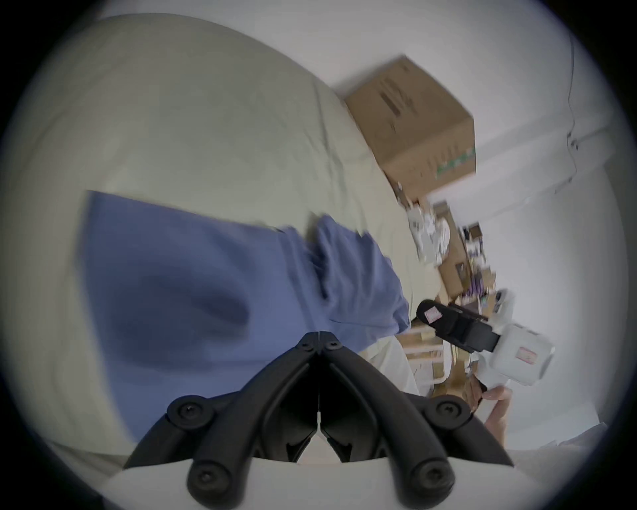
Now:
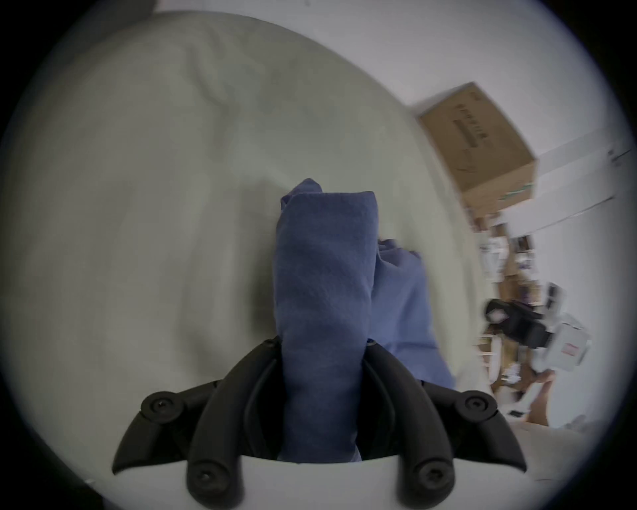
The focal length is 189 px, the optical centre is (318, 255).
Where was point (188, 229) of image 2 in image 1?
out of view
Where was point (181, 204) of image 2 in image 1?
out of view
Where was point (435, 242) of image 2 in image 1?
[268, 169]
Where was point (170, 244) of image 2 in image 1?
out of view
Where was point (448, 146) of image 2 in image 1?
[368, 121]
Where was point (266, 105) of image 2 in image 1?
out of view
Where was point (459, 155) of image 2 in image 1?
[379, 128]
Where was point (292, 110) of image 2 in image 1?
out of view
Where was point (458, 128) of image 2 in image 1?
[380, 103]
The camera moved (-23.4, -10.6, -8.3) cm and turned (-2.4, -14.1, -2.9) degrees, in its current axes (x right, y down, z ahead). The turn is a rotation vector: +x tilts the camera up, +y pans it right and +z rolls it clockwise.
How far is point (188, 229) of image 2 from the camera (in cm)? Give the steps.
In image 1: out of view, so can't triangulate
Depth: about 10.8 cm
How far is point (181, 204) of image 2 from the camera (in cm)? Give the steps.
In image 1: out of view, so can't triangulate
Depth: about 10.8 cm
